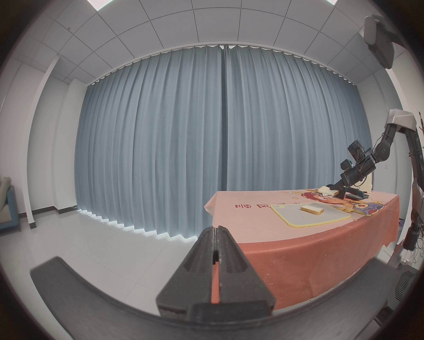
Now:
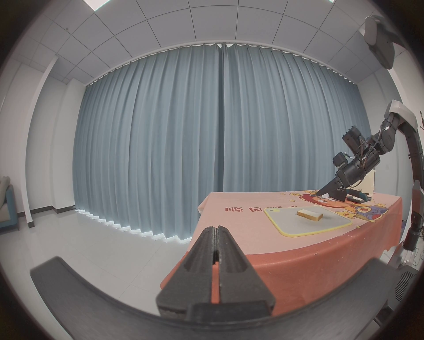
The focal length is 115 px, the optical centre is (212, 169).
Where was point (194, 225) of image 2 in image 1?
[198, 224]
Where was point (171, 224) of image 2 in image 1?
[175, 223]
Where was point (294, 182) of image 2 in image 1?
[295, 181]
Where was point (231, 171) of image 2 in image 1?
[234, 170]
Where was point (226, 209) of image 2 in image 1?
[236, 206]
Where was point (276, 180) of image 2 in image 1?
[278, 179]
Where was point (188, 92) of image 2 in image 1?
[191, 93]
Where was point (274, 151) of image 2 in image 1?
[276, 151]
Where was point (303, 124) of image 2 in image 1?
[304, 125]
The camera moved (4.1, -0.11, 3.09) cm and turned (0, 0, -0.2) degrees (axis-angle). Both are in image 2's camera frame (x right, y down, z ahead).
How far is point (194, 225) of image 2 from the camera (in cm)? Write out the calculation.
In image 1: (198, 224)
Lens distortion: small
Without the rotation = (198, 224) rotated by (0, 0, 0.2) degrees = (198, 224)
Disparity in x = 198 - 194 = 4 px, too small to triangulate
Depth ~ 125.8 cm
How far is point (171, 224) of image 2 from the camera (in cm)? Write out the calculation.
In image 1: (175, 223)
Lens distortion: too large to triangulate
Depth ~ 133.5 cm
